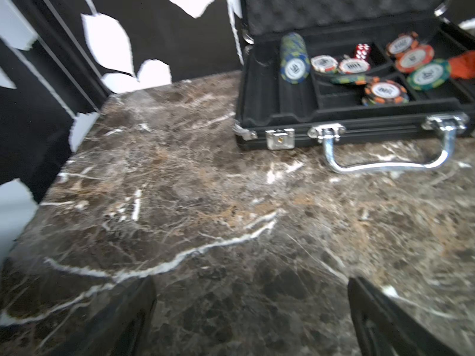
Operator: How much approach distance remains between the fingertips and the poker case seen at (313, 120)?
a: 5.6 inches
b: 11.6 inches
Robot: a
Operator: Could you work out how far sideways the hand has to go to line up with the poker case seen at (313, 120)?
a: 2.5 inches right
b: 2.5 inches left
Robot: a
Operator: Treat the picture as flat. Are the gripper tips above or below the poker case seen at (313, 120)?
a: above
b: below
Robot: b
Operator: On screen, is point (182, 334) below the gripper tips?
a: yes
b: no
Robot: a
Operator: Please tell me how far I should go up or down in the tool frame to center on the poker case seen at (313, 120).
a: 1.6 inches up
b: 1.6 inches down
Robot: a
